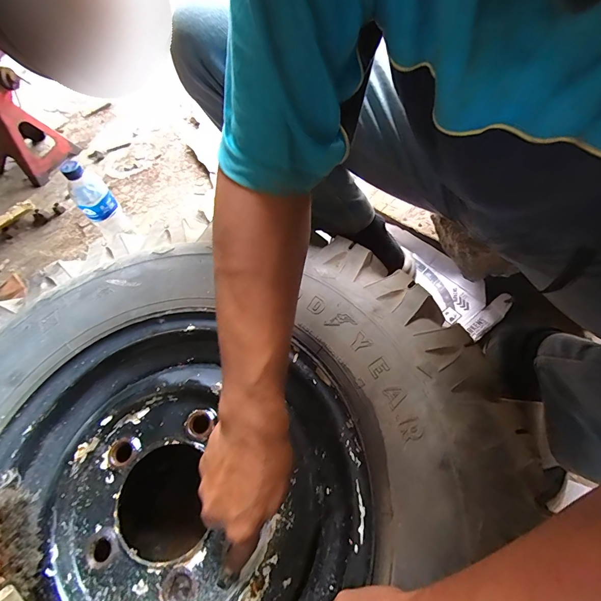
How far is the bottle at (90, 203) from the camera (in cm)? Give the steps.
Opposite edges: (66, 160), (118, 233)
True size ≈ 17.8 cm
Apparent size = √((118 - 66)² + (233 - 160)²) = 90 px
Focal length ≈ 350 px
Distance from the camera = focal length · true size / apparent size = 350 · 17.8 / 90 = 69.2 cm
